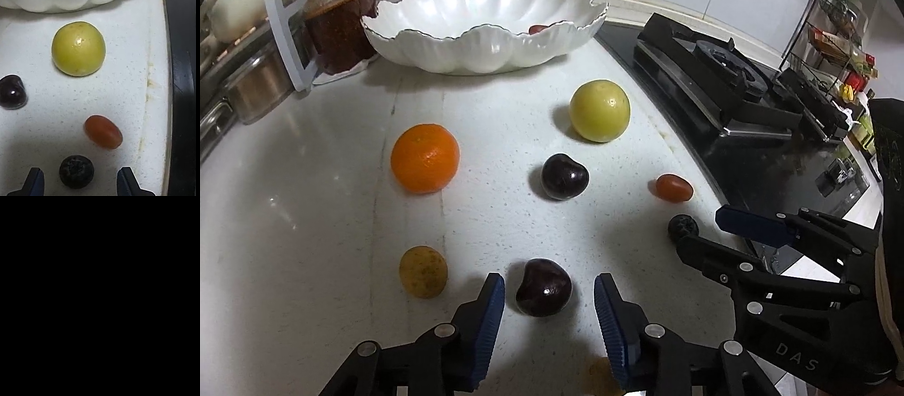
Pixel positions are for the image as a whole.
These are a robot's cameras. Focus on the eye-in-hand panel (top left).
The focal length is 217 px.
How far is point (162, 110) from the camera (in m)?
0.166
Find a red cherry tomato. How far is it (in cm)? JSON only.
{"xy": [103, 132], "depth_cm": 14.6}
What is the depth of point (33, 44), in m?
0.231
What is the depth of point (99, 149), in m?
0.153
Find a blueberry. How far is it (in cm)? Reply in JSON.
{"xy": [76, 171], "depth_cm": 13.0}
